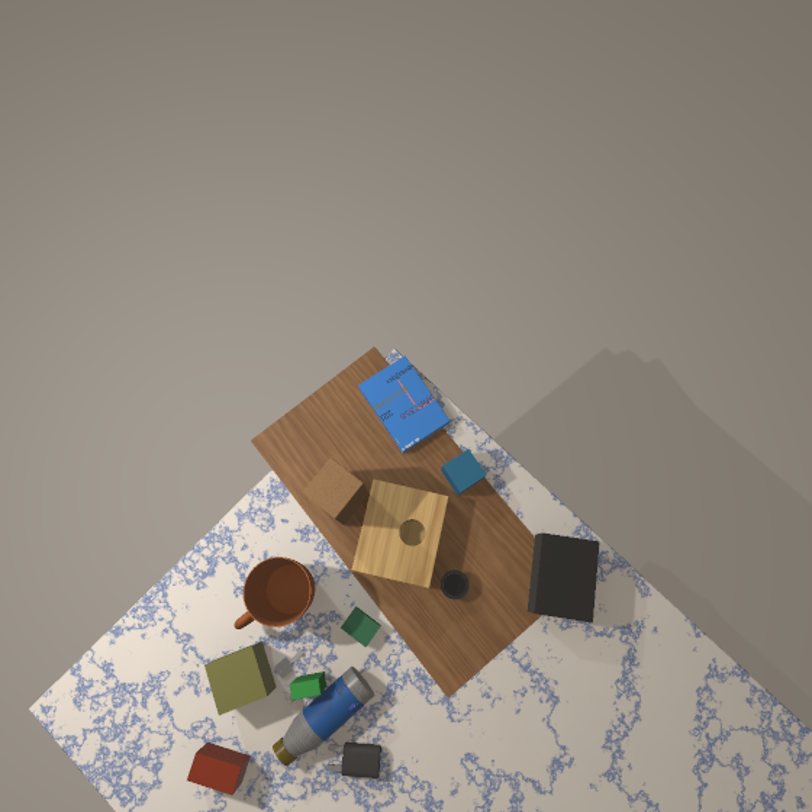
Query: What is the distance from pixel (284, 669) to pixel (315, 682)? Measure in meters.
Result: 0.07 m.
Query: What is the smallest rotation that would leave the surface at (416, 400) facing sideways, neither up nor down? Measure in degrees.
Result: 90 degrees.
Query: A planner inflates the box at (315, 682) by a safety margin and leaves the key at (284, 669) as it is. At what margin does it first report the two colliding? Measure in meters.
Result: 0.01 m.
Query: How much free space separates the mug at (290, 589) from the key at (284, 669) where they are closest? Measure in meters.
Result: 0.04 m.
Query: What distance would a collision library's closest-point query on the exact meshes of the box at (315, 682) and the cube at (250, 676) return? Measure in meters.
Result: 0.03 m.
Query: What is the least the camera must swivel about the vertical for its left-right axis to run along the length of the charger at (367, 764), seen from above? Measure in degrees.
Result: 4 degrees.
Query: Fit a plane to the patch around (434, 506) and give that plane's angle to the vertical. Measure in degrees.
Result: 90 degrees.
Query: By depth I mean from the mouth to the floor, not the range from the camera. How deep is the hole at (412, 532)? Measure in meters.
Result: 0.03 m.
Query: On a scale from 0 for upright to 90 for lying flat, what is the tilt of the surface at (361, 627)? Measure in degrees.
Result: 90 degrees.
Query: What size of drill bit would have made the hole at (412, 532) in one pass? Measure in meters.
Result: 0.03 m.
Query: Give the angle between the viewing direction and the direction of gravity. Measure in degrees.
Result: 14 degrees.
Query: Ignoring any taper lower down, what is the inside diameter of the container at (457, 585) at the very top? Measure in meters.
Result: 0.03 m.
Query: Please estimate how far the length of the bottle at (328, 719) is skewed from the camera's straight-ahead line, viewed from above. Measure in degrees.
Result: 48 degrees.
